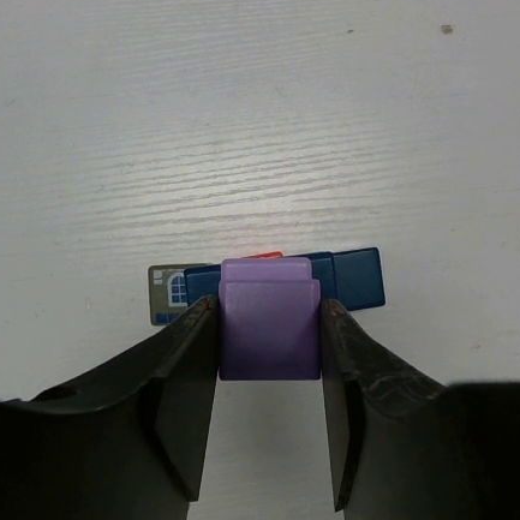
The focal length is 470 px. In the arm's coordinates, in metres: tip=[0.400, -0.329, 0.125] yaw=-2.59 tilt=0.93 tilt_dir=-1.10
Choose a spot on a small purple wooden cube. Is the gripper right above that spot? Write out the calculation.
Small purple wooden cube: at (269, 338)
Spot straight below the gripper: (269, 308)
Error right in the picture ≈ 0.000 m
Error up in the picture ≈ -0.008 m
Picture right, in the arm's axes = (cos(yaw), sin(yaw)) = (cos(-2.59), sin(-2.59)) = (-0.852, -0.524)
Picture up, in the arm's axes = (-sin(yaw), cos(yaw)) = (0.524, -0.852)
Move = error right · picture right + error up · picture up = 0.000 · (-0.852, -0.524) + (-0.008) · (0.524, -0.852) = (-0.004, 0.007) m
New position = tip + move = (0.400, -0.329) + (-0.004, 0.007) = (0.396, -0.322) m
Length of the move = √((-0.004)² + 0.007²) = 0.008 m
Lined up (within 0.02 m)? 0.008 < 0.02, so yes
